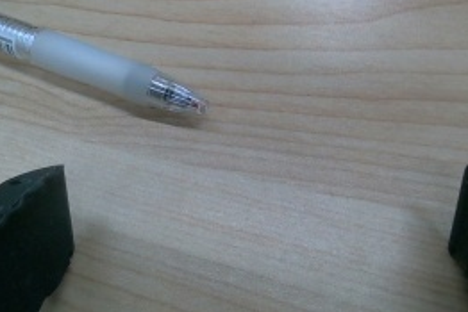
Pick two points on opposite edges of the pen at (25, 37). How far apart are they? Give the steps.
Actual size ≈ 1.1 cm
Endpoints: (17, 60), (31, 25)
Size in the image = √((31 − 17)² + (60 − 25)²) = 38 px
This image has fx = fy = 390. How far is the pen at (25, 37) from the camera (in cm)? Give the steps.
Distance from the camera = focal length × actual size ÷ size in the image = 390 × 1.1 ÷ 38 = 11.3 cm
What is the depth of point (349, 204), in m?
0.10
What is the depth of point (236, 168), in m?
0.11
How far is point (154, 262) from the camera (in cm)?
9.5
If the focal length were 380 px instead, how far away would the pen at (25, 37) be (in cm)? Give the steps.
Distance from the camera = focal length × actual size ÷ size in the image = 380 × 1.1 ÷ 38 = 11.0 cm
